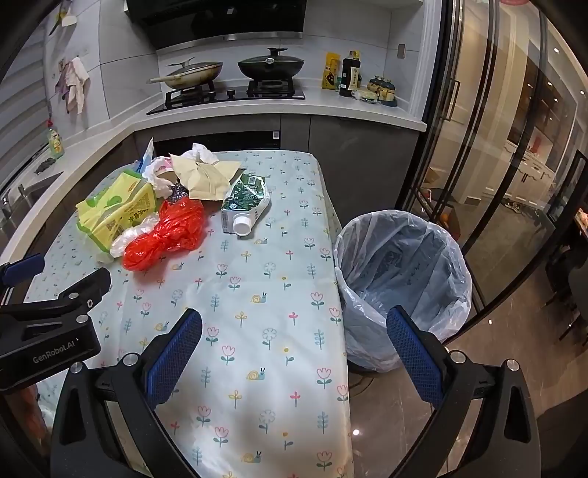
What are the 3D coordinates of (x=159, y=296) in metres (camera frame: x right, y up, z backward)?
(-0.190, -0.068, -0.271)

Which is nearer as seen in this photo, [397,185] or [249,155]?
[249,155]

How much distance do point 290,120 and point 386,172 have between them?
52.1cm

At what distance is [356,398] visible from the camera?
78.7 centimetres

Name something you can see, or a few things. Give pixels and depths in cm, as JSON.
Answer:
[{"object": "trash bin", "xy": [404, 264], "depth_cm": 46.9}]

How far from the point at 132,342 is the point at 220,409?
5.74 inches

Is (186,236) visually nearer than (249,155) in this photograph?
Yes

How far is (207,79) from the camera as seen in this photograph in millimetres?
824

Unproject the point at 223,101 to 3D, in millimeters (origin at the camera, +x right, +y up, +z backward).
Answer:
(-304, 619, -791)

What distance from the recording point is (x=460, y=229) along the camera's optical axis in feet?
2.38

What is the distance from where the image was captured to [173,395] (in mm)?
187

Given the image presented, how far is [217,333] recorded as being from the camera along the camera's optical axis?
9.67 inches

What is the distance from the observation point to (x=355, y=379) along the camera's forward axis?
0.85 m

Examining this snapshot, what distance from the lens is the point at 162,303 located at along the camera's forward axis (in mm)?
266

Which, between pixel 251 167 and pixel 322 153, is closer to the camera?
pixel 251 167

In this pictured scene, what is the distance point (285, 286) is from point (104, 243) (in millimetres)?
302

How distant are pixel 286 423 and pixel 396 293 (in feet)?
1.43

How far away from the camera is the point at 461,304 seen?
0.27 meters
